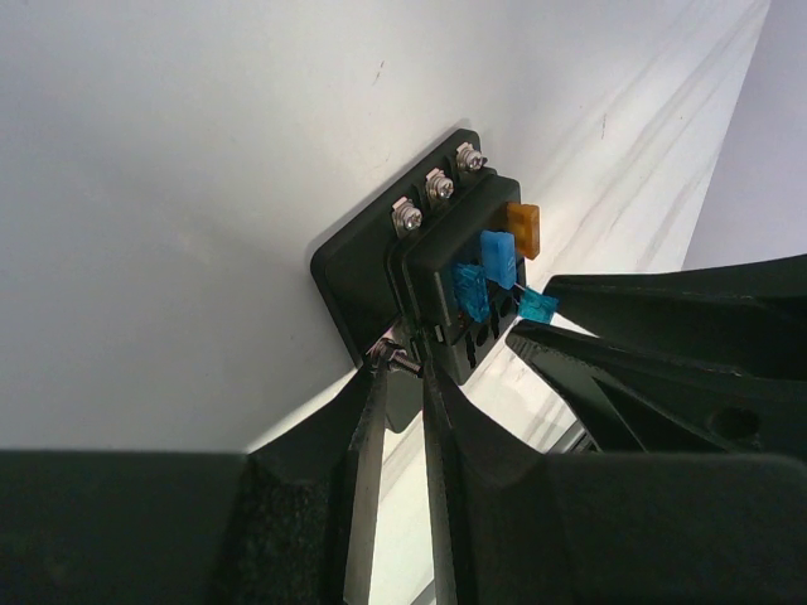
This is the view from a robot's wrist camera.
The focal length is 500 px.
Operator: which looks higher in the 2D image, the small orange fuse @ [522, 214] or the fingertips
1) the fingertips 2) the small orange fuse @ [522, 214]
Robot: 2)
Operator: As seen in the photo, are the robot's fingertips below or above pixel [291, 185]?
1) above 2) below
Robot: 2)
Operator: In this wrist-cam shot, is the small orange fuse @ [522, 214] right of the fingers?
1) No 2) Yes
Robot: 2)
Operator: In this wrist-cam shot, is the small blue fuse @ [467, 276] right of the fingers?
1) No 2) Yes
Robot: 2)
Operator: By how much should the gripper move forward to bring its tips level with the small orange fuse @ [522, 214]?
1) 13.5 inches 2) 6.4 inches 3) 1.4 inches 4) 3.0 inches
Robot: 3)
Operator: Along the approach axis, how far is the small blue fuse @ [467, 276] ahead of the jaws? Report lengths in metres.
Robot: 0.013 metres.
